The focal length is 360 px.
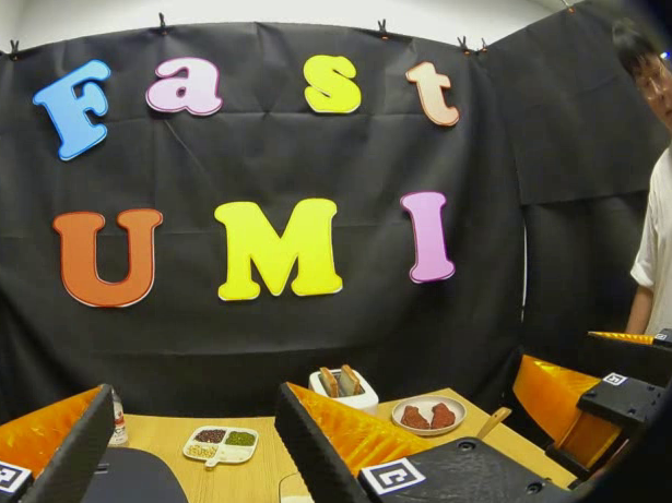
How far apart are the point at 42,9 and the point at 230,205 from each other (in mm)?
1241

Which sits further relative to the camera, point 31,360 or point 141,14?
point 141,14

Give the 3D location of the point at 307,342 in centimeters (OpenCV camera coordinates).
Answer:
(-6.7, 28.3, 94.1)

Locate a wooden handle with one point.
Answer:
[492, 421]

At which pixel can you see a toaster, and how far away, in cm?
(343, 384), 70.1 cm

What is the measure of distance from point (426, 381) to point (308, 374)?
0.36 meters

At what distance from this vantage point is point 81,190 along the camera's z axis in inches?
28.97

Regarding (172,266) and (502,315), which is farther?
(502,315)

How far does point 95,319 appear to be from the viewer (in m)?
0.74

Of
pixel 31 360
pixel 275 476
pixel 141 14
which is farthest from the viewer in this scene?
pixel 141 14

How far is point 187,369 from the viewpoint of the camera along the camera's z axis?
81.9 cm

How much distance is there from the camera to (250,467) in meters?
0.56

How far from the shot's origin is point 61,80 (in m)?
0.68

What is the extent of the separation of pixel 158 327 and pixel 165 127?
0.63 meters

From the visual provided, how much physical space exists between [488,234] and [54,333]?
128.1cm

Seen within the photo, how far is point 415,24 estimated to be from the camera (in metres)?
1.05

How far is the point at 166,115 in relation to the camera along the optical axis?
2.651 feet

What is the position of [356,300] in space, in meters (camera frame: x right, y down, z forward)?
(0.063, 0.153, 0.968)

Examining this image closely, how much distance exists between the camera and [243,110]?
0.88 m
